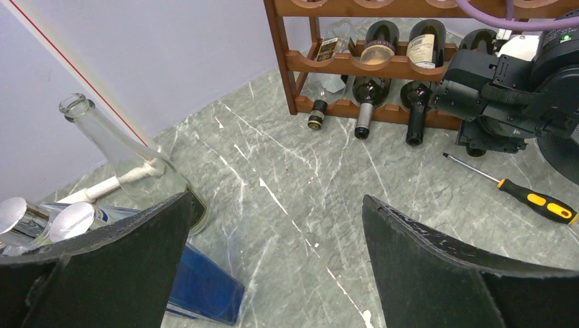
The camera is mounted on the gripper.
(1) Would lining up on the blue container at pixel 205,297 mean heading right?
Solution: no
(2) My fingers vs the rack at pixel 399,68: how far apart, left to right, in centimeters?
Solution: right: 18.7 centimeters
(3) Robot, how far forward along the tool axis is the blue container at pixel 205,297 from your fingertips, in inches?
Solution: 0.6 inches
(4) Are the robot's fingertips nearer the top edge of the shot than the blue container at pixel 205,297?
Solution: yes
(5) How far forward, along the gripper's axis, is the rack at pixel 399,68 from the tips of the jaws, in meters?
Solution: 0.358 meters
